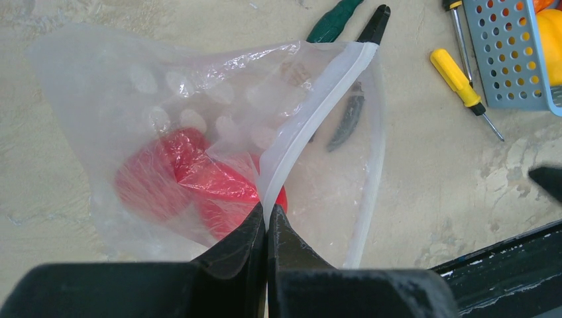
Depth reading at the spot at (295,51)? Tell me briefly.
The spot at (295,51) sits about 31.3 centimeters away.
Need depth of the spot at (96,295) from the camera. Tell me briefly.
Its depth is about 3.0 centimeters.
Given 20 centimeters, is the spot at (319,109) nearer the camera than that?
yes
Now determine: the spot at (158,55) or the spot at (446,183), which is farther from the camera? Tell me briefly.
The spot at (446,183) is farther.
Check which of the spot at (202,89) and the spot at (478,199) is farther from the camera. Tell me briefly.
That would be the spot at (478,199).
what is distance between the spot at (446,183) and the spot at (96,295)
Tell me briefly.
Roughly 41.3 centimeters in a straight line.
